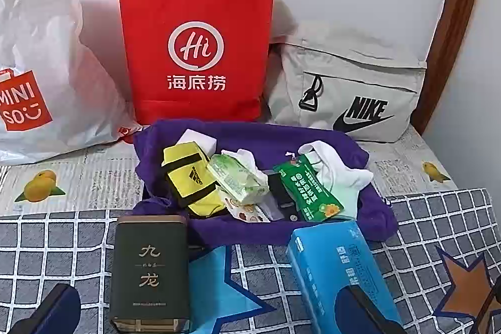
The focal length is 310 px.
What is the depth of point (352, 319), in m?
0.096
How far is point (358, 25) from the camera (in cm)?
53.7
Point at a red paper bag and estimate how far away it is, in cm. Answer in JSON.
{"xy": [195, 47], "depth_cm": 43.1}
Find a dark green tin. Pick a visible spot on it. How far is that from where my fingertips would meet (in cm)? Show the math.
Where the fingertips would meet: pixel (207, 279), depth ≈ 13.1 cm
Dark green tin: pixel (150, 277), depth ≈ 28.9 cm
Ahead = object depth - fingertip depth = 28.9 - 13.1 = 15.8 cm
Right of the fingertips ≈ -5.5 cm
Down from the fingertips ≈ 4.1 cm
Distance = sqrt(ahead^2 + right^2 + down^2) = sqrt(15.8^2 + (-5.5)^2 + 4.1^2) = 17.2 cm
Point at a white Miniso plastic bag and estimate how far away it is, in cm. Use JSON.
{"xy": [28, 66], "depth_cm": 32.7}
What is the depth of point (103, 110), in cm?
45.9
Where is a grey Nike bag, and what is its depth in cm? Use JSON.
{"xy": [353, 86], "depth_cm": 47.0}
